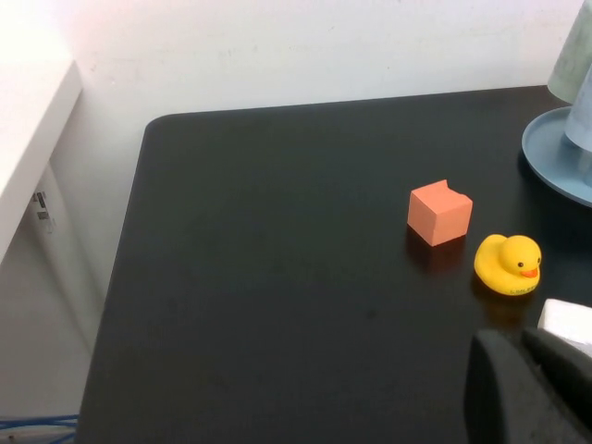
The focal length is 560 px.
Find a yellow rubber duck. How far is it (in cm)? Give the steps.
Position in the image: (506, 261)
Edge pixels: (506, 294), (508, 237)
Apparent span = √((508 − 506)² + (294 − 237)²) = 57 px
Real span ≈ 4.7 cm
Depth = focal length × real span / apparent span = 560 × 4.7 / 57 = 46.2 cm
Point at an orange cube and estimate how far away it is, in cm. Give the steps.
Position in the image: (438, 216)
Edge pixels: (408, 223), (472, 201)
Apparent span = √((472 − 408)² + (223 − 201)²) = 68 px
Real span ≈ 5.9 cm
Depth = focal length × real span / apparent span = 560 × 5.9 / 68 = 48.6 cm
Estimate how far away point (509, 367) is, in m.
0.096
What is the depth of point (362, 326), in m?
0.432
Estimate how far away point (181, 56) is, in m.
0.657
